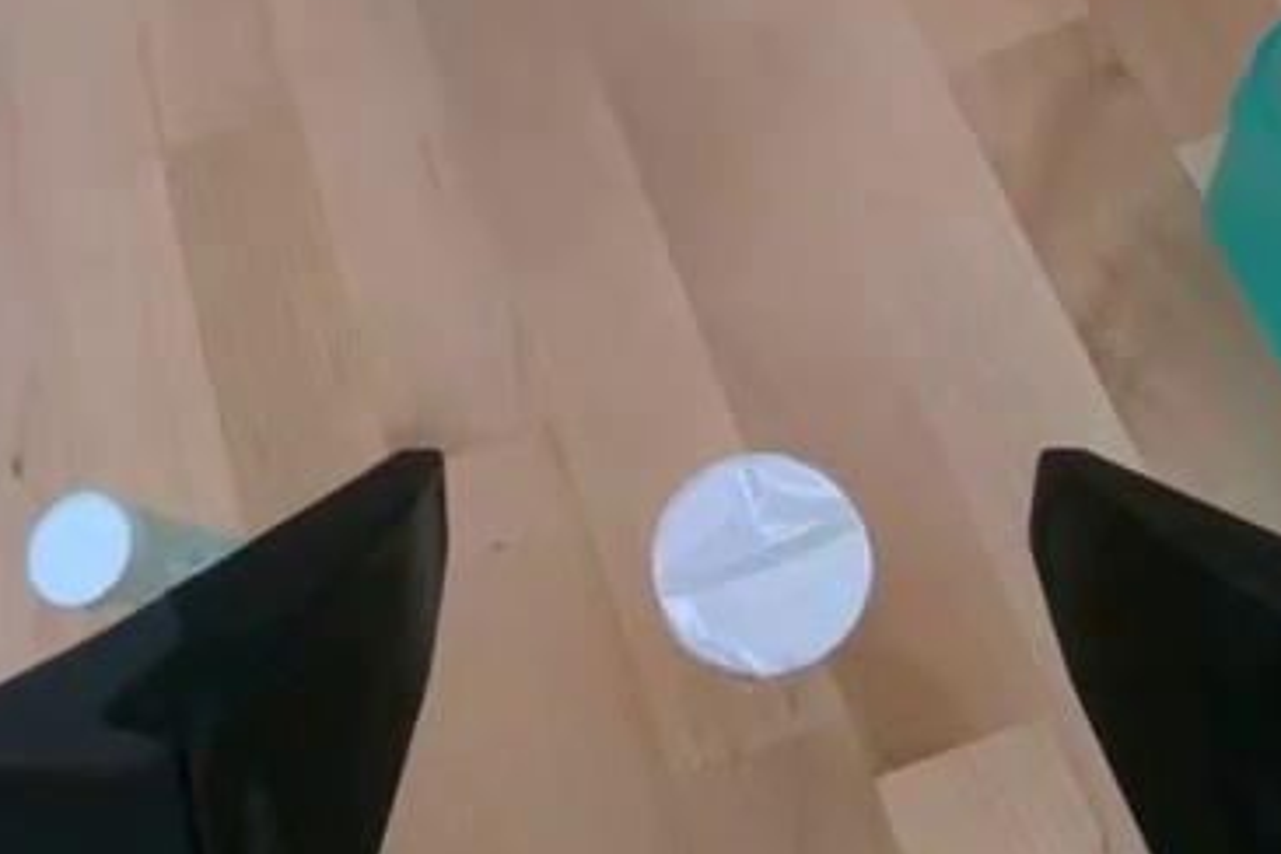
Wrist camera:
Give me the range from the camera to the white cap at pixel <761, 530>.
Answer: 23.7 cm.
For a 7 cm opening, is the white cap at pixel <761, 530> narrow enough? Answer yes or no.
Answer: Yes.
